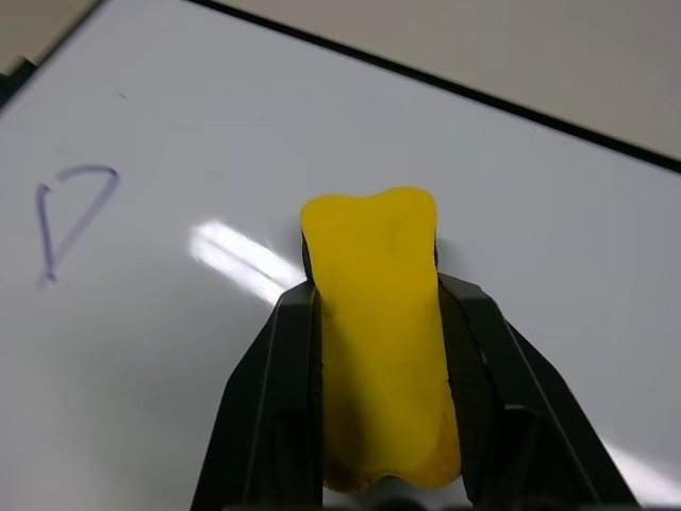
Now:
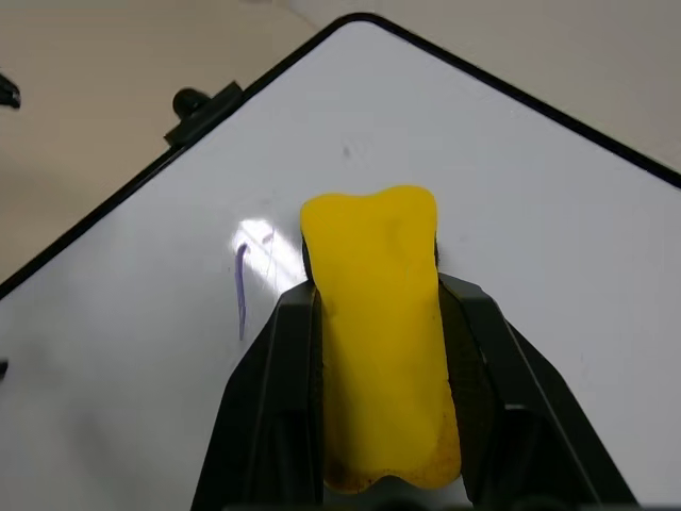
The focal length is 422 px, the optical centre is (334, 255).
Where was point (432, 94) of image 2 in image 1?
[181, 28]
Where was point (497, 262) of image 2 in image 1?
[233, 148]
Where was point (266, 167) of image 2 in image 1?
[43, 118]
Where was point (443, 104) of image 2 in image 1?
[189, 35]
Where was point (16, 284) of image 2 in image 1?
out of view
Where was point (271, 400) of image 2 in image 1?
on the gripper
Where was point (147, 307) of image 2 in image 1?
out of view
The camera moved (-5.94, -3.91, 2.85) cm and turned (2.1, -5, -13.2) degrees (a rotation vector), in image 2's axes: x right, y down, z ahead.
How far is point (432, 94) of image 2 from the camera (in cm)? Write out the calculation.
Same point in image 1: (181, 28)
Lens distortion: small
Corrected for the turn = (181, 28) rotated by (-2.1, 5, 13.2) degrees = (275, 29)
Parallax in x = 275 - 432 = -157 px
Pixels from centre = 275 - 334 = -59 px
Depth = (focal length * move right - pixels from centre * move ahead) / parallax = (422 * (-5.94) - (-59) * 2.85) / (-157) = (-2506.68 - (-168.15)) / (-157) = -2338.53 / (-157) = 14.9 cm
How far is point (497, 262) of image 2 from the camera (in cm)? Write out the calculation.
Same point in image 1: (233, 148)
Lens distortion: small
Corrected for the turn = (233, 148) rotated by (-2.1, 5, 13.2) degrees = (296, 150)
Parallax in x = 296 - 497 = -201 px
Pixels from centre = 296 - 334 = -38 px
Depth = (focal length * move right - pixels from centre * move ahead) / parallax = (422 * (-5.94) - (-38) * 2.85) / (-201) = (-2506.68 - (-108.3)) / (-201) = -2398.38 / (-201) = 11.9 cm
